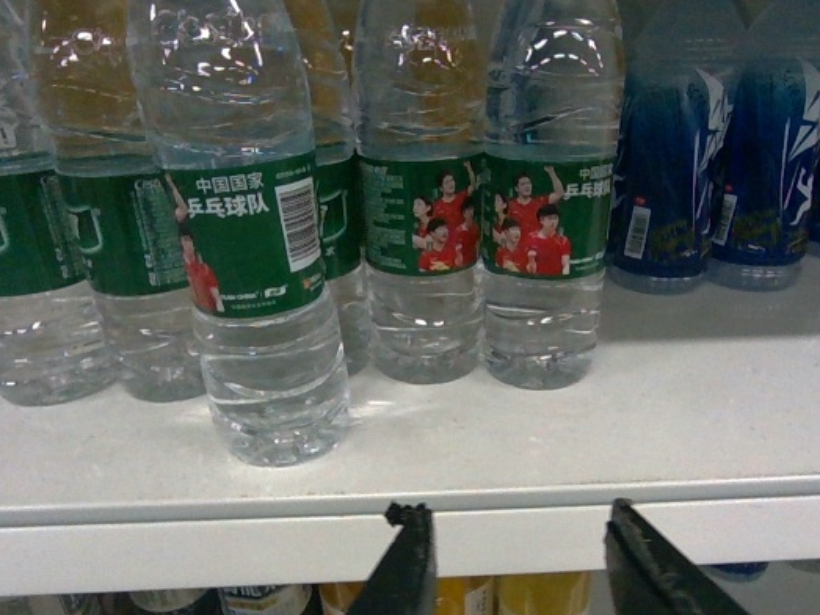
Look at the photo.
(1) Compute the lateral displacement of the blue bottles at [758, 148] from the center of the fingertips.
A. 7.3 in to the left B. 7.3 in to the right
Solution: B
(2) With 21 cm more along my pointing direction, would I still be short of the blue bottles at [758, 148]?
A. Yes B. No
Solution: A
